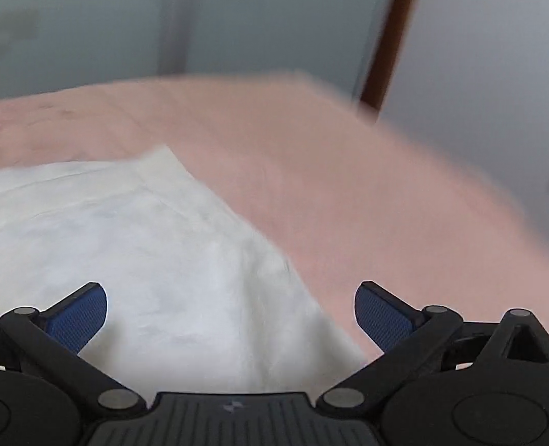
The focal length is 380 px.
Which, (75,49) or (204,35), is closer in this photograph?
(75,49)

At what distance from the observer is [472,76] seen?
3.693 ft

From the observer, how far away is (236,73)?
108.3 cm

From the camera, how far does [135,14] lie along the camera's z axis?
781mm

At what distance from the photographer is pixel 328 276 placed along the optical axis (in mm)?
286

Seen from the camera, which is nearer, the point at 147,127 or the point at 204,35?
the point at 147,127

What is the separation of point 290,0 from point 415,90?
60.0 cm

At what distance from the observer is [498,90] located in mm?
1059

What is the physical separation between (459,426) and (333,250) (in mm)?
258

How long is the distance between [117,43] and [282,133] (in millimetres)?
629

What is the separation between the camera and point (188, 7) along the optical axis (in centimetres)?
85.4

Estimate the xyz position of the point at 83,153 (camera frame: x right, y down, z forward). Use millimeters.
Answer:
(-172, -61, 313)

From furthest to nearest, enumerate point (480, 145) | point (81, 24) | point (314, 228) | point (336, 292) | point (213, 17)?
point (480, 145) → point (213, 17) → point (81, 24) → point (314, 228) → point (336, 292)

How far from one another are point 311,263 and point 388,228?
0.322 ft

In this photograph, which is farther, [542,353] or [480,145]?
[480,145]

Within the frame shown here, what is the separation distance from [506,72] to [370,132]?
0.898 metres

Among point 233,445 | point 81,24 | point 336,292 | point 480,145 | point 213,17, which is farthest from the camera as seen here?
point 480,145

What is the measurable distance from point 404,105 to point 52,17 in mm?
1235

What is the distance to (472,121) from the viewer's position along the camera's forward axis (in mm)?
1172

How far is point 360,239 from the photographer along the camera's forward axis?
327 mm

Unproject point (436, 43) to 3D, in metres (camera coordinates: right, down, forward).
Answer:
(0.602, -0.631, 1.194)

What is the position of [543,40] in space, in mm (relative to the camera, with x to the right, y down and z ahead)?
(856, -537, 875)

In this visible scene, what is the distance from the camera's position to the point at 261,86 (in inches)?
20.48
